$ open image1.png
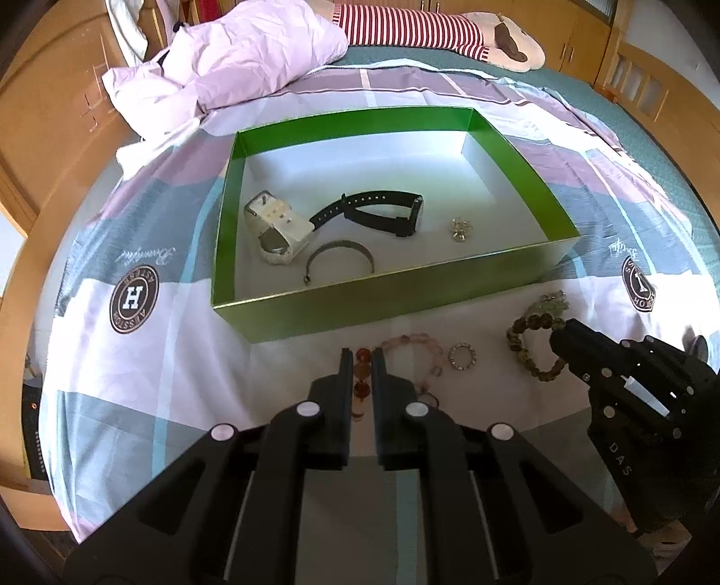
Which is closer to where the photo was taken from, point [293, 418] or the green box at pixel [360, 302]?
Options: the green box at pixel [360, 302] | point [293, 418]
point [293, 418]
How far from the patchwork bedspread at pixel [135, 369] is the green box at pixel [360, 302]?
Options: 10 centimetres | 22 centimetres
22 centimetres
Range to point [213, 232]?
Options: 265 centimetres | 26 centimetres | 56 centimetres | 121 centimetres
26 centimetres
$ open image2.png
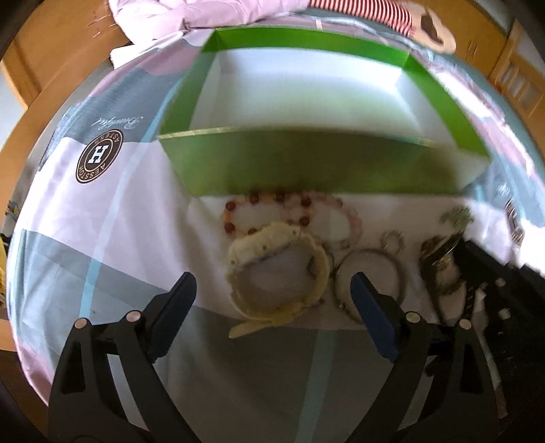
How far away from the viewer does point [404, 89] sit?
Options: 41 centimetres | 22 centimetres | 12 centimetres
22 centimetres
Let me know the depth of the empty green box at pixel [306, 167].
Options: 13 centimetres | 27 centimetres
13 centimetres
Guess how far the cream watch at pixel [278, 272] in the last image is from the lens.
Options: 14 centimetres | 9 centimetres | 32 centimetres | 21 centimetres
14 centimetres
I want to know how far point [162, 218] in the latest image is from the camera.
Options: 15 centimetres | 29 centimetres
15 centimetres
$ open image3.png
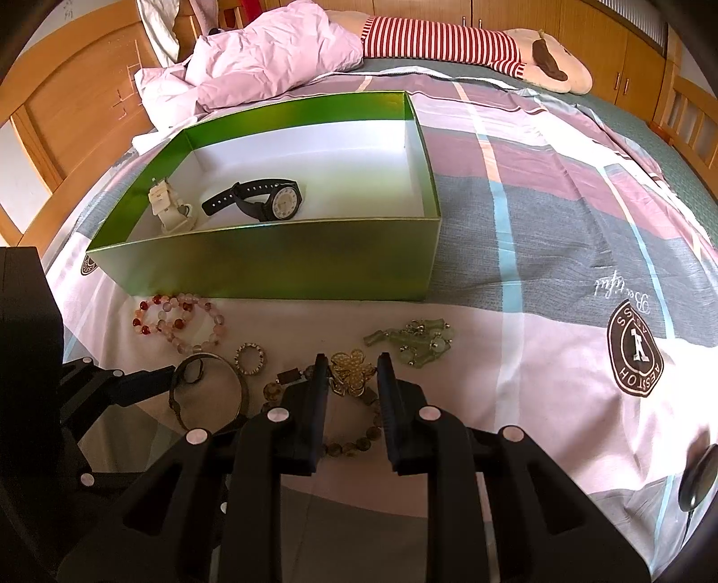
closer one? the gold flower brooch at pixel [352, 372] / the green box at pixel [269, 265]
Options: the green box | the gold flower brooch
the gold flower brooch
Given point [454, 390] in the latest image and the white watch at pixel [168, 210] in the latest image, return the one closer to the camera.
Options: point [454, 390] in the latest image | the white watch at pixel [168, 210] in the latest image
point [454, 390] in the latest image
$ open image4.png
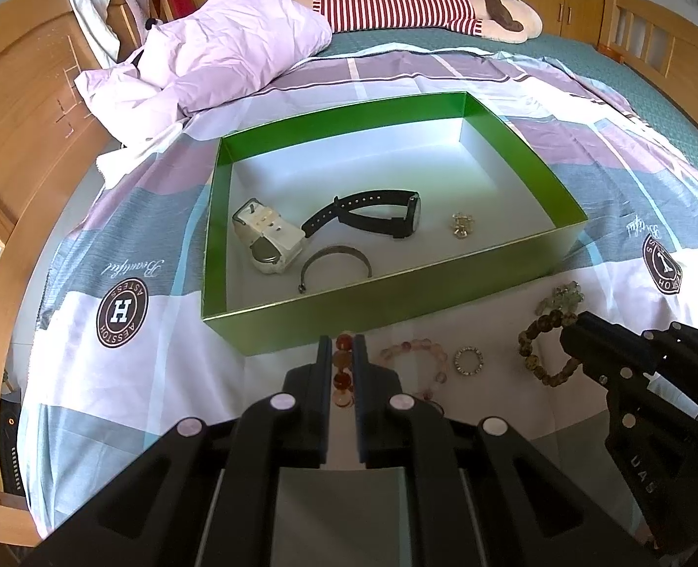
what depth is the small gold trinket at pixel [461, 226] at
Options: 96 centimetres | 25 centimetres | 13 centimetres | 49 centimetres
25 centimetres
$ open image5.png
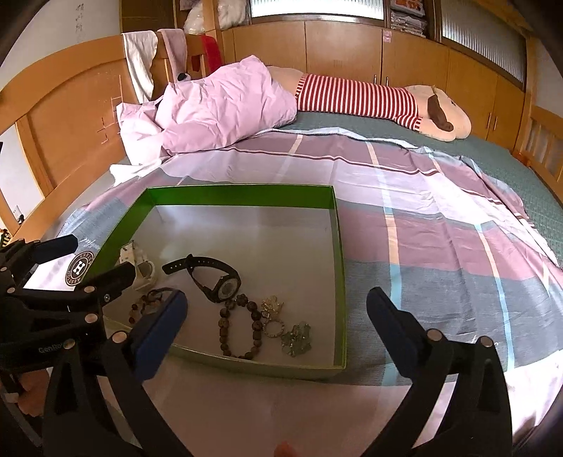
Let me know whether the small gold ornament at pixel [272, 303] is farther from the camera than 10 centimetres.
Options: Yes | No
Yes
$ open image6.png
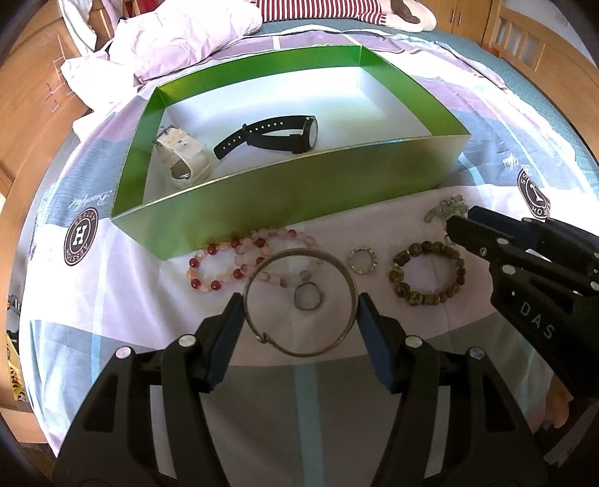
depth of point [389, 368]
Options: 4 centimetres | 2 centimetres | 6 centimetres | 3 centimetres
6 centimetres
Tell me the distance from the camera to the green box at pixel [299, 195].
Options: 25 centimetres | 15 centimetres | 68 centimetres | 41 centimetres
15 centimetres
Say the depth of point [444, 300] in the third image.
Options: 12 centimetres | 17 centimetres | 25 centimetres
17 centimetres
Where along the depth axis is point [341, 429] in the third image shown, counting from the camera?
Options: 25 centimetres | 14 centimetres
14 centimetres
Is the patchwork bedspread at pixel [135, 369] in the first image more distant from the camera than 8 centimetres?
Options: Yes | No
Yes
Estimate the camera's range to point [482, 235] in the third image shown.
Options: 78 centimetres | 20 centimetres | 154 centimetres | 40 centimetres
20 centimetres
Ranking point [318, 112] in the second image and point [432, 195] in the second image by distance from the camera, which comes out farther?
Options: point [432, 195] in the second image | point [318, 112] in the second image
point [318, 112] in the second image
